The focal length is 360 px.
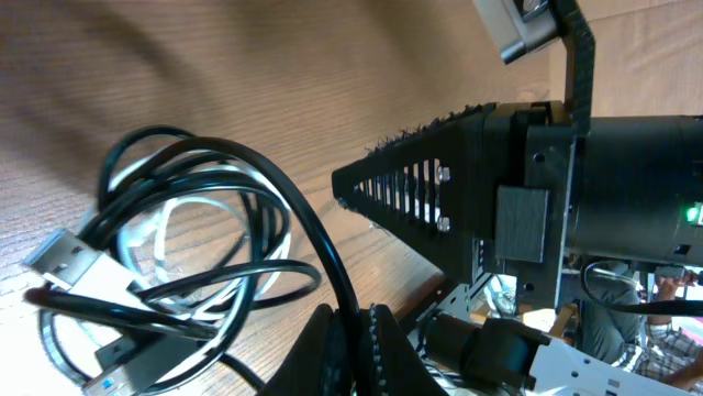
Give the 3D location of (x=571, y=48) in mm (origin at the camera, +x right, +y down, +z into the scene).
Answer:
(73, -50, 118)

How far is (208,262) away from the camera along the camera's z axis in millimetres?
281

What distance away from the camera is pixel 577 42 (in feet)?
0.375

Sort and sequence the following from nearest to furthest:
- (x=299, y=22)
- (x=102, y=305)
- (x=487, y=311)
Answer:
(x=102, y=305), (x=299, y=22), (x=487, y=311)

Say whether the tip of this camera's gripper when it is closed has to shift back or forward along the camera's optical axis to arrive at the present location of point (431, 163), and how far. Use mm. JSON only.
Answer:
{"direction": "forward", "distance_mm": 40}

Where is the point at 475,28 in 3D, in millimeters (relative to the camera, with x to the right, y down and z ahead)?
(181, -255, 531)

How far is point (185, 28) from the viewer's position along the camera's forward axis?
10.00 inches

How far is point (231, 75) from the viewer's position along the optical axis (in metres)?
0.281

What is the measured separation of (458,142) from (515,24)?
0.047m

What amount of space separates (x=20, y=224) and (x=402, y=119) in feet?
1.181

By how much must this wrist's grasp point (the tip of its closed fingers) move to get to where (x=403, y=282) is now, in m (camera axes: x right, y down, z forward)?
(0.066, 0.076, 0.374)

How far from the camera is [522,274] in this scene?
0.124 meters

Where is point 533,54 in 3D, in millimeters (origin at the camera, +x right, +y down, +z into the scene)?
(350, -281, 691)

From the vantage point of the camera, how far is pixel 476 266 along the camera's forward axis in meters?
0.136

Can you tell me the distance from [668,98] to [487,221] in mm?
762

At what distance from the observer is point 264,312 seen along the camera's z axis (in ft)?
1.067

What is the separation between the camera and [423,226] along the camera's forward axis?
14.4cm

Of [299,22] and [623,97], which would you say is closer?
[299,22]

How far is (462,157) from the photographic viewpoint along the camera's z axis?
12.1 cm

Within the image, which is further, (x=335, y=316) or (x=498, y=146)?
(x=498, y=146)

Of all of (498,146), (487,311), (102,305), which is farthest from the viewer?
(487,311)

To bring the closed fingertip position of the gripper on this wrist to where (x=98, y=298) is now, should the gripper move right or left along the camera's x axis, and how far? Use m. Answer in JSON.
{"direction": "left", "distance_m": 0.099}

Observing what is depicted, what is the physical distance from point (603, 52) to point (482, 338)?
622mm

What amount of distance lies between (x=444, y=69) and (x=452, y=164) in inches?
16.02

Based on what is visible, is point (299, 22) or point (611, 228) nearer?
point (611, 228)

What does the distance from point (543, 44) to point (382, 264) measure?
13.43 inches

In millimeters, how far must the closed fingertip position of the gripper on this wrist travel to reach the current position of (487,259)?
66
